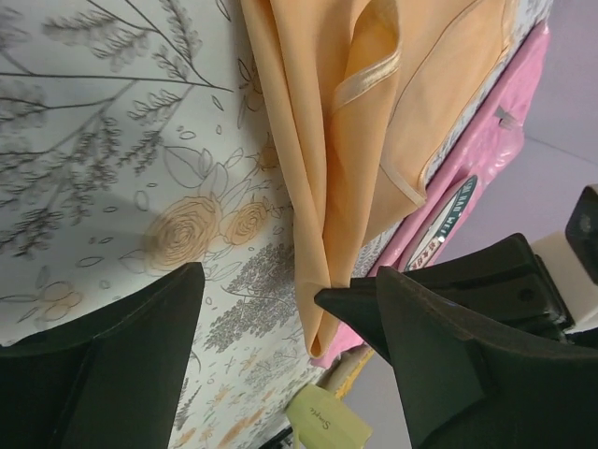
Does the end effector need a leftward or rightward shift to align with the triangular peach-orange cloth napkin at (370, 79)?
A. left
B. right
B
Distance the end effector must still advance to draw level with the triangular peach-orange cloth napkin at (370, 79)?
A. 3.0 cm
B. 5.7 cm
B
